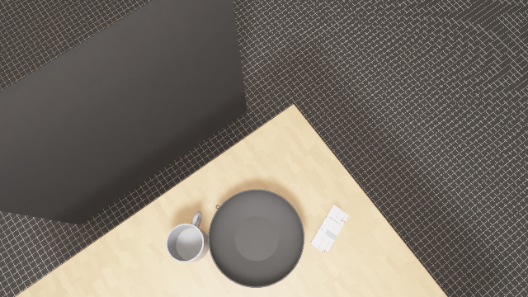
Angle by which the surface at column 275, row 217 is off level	25 degrees
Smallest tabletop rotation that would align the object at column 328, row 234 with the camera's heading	34 degrees
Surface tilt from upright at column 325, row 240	67 degrees
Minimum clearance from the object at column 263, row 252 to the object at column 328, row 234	0.028 m
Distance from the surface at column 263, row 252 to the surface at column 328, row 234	0.164 m
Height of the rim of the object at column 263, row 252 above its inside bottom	0.054 m
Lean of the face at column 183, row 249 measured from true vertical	90 degrees
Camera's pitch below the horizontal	75 degrees
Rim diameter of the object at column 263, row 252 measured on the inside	0.217 m
